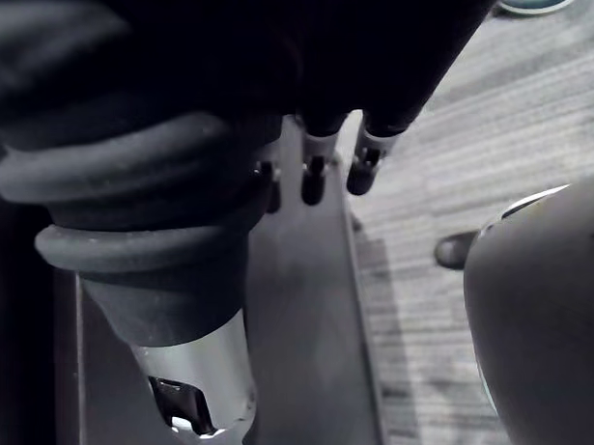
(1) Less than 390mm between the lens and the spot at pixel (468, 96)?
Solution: nope
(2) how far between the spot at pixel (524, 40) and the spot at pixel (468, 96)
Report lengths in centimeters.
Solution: 12.0cm
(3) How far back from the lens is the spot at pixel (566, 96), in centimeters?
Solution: 48.3cm
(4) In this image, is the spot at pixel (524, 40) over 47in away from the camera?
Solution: nope
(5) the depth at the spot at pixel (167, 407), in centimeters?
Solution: 7.9cm
